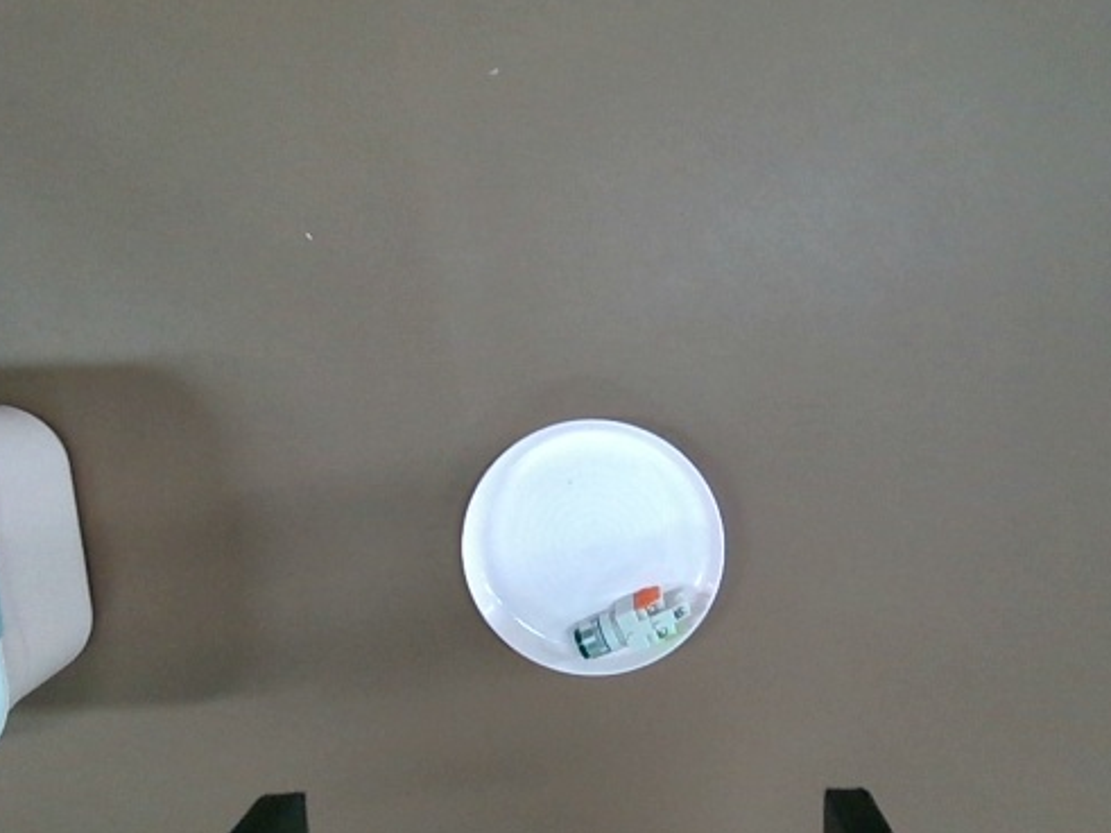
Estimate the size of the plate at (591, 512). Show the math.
True size ≈ 18.3 cm
Opposite edges: (462, 548), (722, 548)
Apparent size = 722 − 462 = 260 px
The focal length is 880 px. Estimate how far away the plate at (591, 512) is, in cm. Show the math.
Depth = focal length × true size / apparent size = 880 × 18.3 / 260 = 61.9 cm
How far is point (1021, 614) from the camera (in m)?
0.636
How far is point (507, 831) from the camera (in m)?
0.672
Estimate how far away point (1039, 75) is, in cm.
57.5
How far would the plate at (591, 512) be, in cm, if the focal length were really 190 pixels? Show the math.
Depth = focal length × true size / apparent size = 190 × 18.3 / 260 = 13.4 cm
